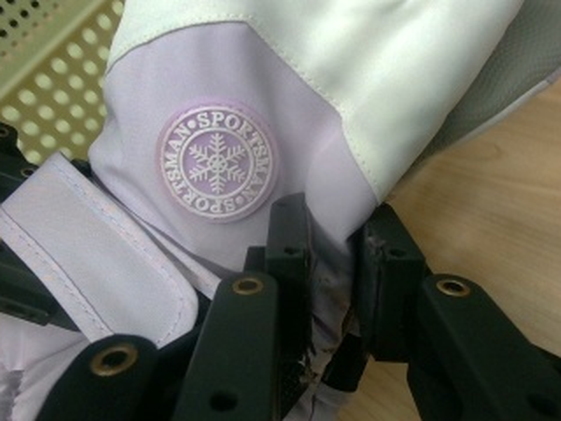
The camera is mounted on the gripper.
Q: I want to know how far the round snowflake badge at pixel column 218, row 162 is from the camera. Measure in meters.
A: Close to 0.083 meters.
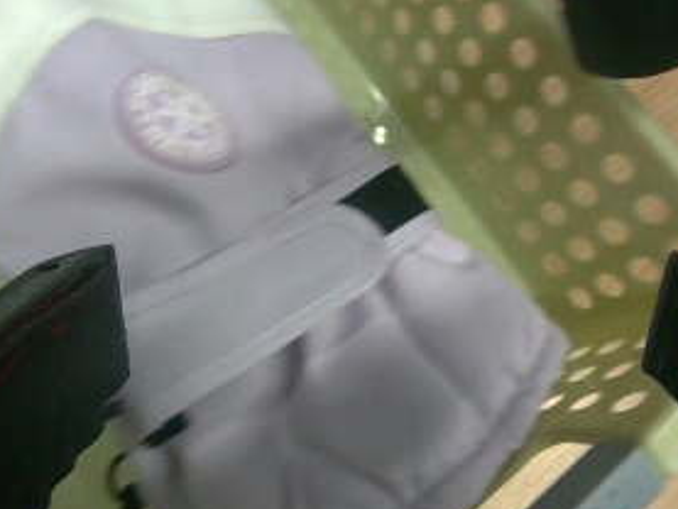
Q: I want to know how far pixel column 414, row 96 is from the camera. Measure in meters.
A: Close to 0.213 meters.
